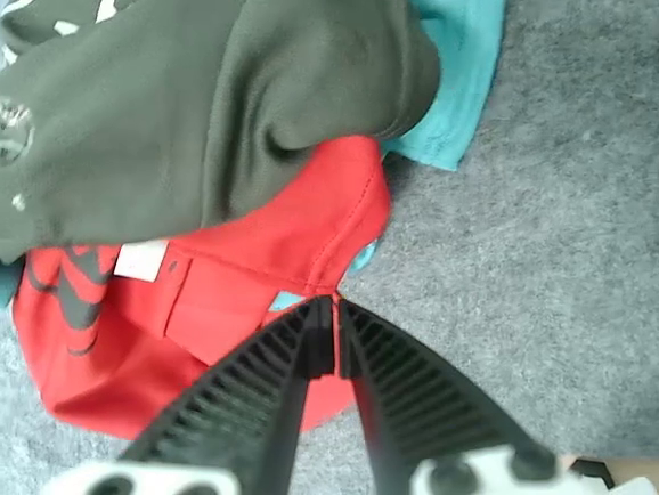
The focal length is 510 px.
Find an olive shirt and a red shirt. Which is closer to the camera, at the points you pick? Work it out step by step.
Olive shirt: at (229, 97), depth: about 16.8 cm
Red shirt: at (263, 257), depth: about 20.4 cm
Comparison: 16.8 < 20.4
Answer: olive shirt
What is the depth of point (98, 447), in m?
0.309
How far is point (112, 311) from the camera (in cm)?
23.0
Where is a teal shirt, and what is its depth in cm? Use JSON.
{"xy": [456, 16], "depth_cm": 21.7}
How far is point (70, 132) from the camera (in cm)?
16.9
